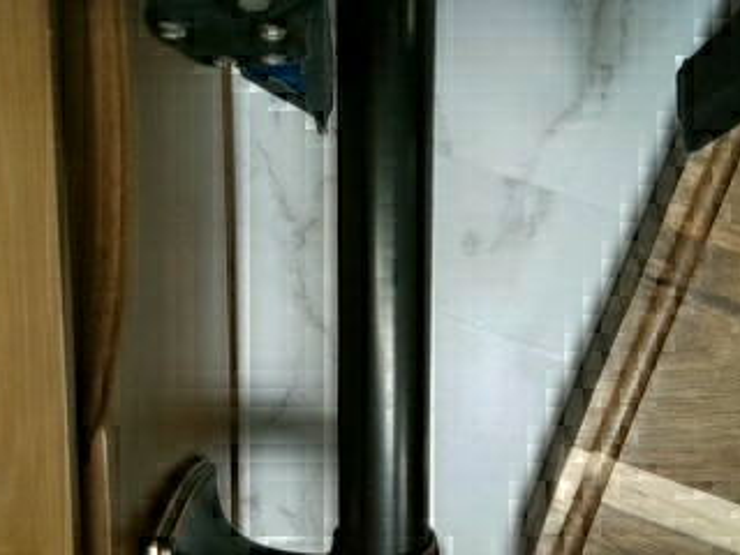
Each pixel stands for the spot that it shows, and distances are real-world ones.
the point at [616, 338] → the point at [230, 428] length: 12.6 centimeters
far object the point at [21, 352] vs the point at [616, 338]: The point at [616, 338]
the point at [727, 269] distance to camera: 21.7 centimeters
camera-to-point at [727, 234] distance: 21.6 centimeters
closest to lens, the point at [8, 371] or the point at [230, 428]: The point at [8, 371]
